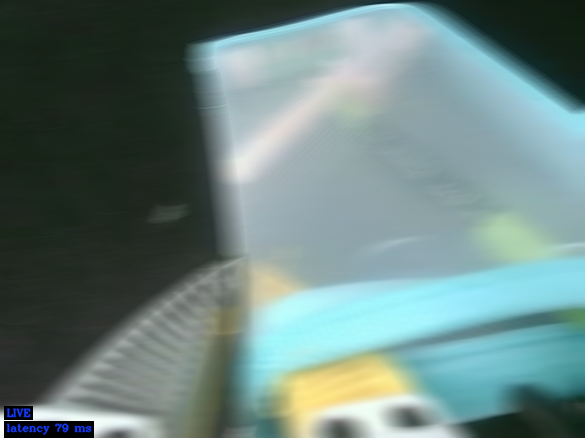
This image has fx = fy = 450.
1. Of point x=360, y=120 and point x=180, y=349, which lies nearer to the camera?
point x=180, y=349
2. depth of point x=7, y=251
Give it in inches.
11 inches
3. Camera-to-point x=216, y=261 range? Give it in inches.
11 inches
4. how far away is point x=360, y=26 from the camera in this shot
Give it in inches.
9 inches
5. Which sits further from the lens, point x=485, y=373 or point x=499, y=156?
point x=499, y=156
